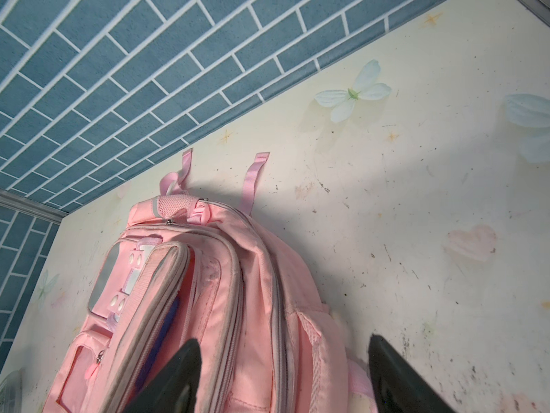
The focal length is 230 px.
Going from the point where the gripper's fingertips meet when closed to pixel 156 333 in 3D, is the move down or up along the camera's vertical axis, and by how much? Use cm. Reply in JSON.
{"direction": "down", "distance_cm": 4.8}

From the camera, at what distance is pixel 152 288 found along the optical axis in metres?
0.22

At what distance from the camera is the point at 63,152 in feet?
1.93

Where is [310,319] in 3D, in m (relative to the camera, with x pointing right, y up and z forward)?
(0.031, -0.090, 0.194)

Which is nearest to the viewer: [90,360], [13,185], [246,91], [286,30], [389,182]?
[389,182]

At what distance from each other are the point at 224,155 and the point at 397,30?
1.144ft

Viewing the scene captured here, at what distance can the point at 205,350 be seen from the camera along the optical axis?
192 mm

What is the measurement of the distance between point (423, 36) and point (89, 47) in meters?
0.53

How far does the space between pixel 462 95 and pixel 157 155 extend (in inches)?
24.48

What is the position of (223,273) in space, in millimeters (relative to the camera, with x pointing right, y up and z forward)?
(-50, -62, 226)

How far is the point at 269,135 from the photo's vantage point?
420 mm

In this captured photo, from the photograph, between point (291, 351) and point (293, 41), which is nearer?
point (291, 351)

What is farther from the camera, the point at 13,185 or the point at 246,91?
the point at 13,185

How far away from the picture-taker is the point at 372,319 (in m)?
0.23

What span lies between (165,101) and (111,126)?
0.15 m

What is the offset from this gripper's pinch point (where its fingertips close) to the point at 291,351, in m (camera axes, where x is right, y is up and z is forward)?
(0.013, -0.057, 0.094)

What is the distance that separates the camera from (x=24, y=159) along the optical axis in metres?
0.60

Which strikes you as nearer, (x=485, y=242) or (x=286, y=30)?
(x=485, y=242)

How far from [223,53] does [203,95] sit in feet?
0.31

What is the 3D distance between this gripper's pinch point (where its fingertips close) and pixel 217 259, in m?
0.16

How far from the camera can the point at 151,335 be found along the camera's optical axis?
196 millimetres

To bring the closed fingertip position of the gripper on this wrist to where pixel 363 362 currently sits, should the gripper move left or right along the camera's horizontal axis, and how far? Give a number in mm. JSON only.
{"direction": "right", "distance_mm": 83}

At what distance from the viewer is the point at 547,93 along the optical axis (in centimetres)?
23.5

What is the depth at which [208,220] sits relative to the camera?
1.071 feet

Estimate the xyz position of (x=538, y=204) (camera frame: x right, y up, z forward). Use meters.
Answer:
(0.235, 0.002, 0.201)

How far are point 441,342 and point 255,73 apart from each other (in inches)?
18.55

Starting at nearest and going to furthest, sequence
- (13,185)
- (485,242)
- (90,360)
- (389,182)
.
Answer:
(485,242) < (389,182) < (90,360) < (13,185)
